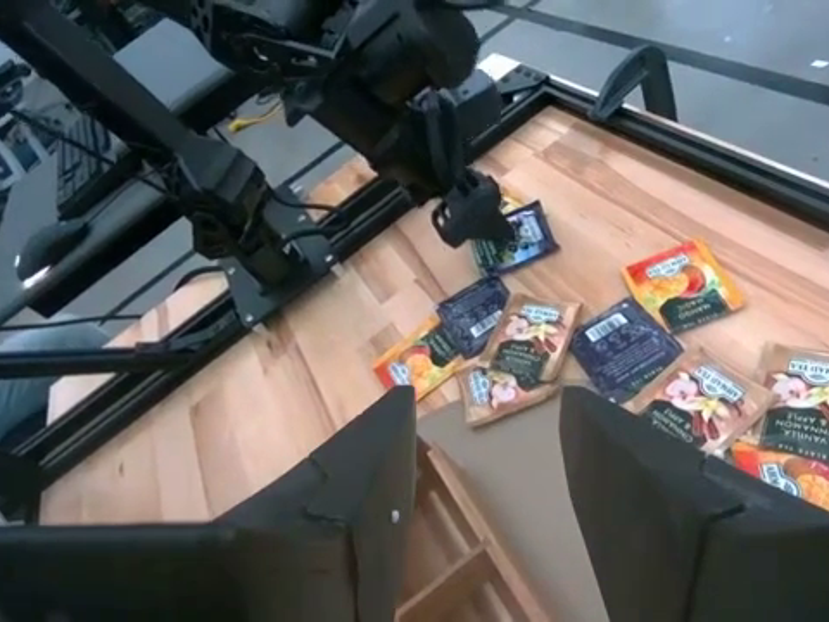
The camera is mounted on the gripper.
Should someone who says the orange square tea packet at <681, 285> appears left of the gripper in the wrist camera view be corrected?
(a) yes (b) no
(a) yes

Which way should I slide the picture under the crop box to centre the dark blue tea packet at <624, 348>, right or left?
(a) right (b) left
(b) left

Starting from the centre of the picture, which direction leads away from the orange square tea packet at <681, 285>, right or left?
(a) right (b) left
(b) left

